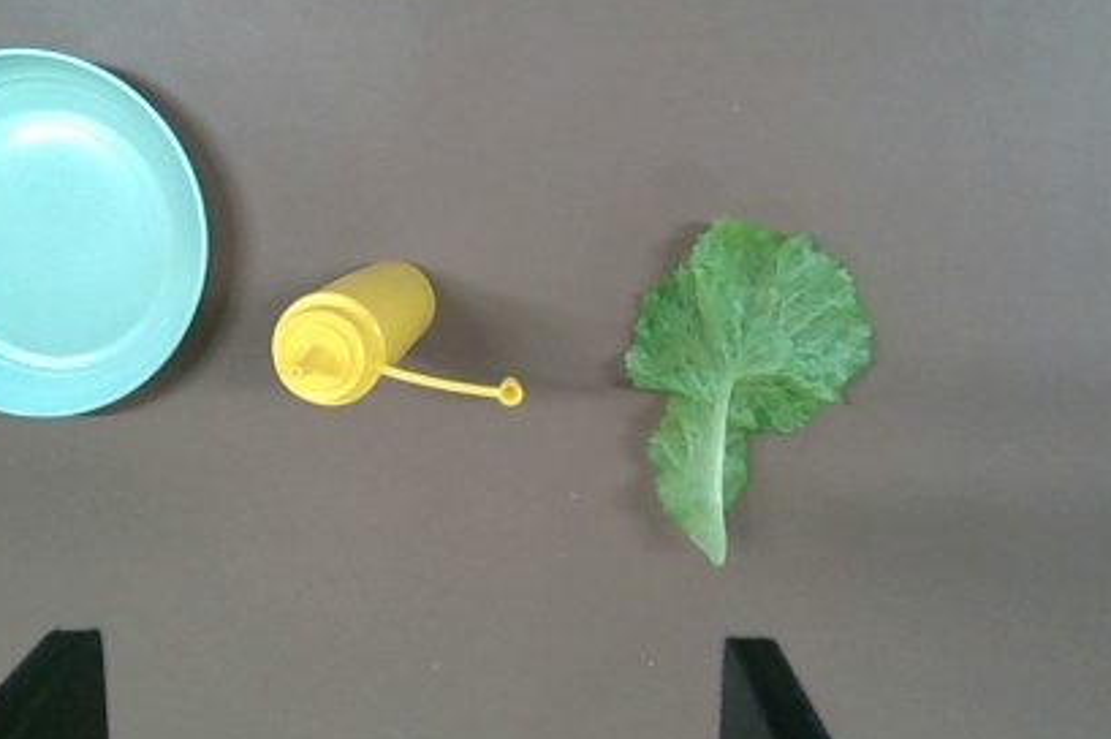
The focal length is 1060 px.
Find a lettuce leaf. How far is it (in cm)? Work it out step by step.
Pixel: (753, 335)
Endpoints: (655, 468), (817, 247)
Apparent span = √((817 − 655)² + (468 − 247)²) = 274 px
Physical span ≈ 14.2 cm
Depth = focal length × physical span ÷ apparent span = 1060 × 14.2 ÷ 274 = 54.9 cm
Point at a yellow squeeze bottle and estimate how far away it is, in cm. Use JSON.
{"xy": [343, 340], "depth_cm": 42.2}
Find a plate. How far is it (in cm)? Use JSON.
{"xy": [31, 199], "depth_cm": 57.8}
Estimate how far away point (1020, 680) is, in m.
0.566
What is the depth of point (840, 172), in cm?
54.1
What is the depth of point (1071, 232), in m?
0.533
